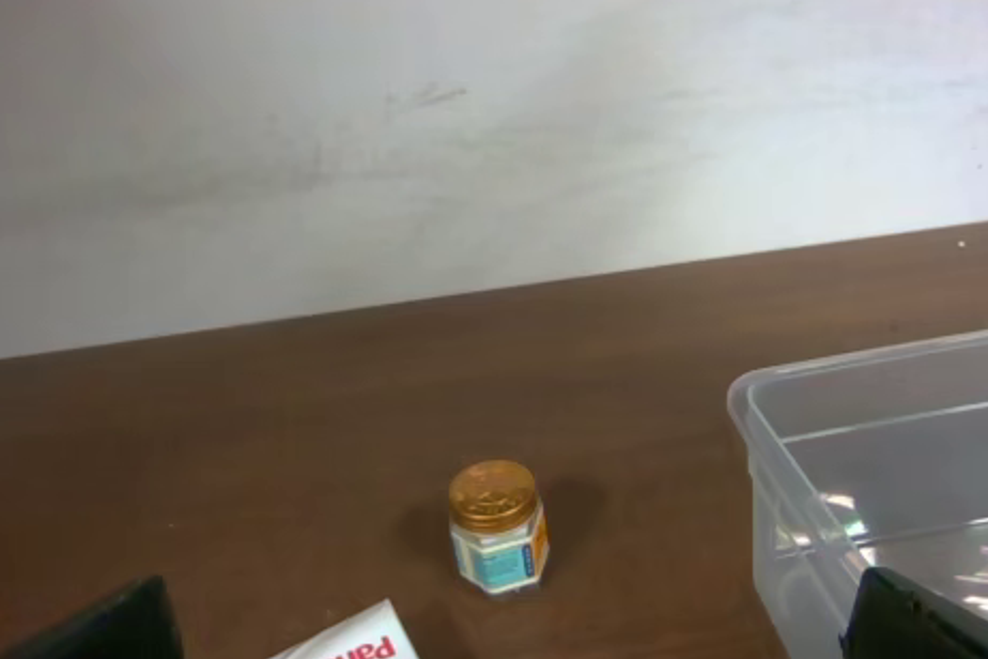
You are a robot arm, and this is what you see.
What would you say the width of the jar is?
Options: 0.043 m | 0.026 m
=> 0.043 m
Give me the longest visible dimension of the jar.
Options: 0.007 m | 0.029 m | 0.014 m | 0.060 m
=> 0.060 m
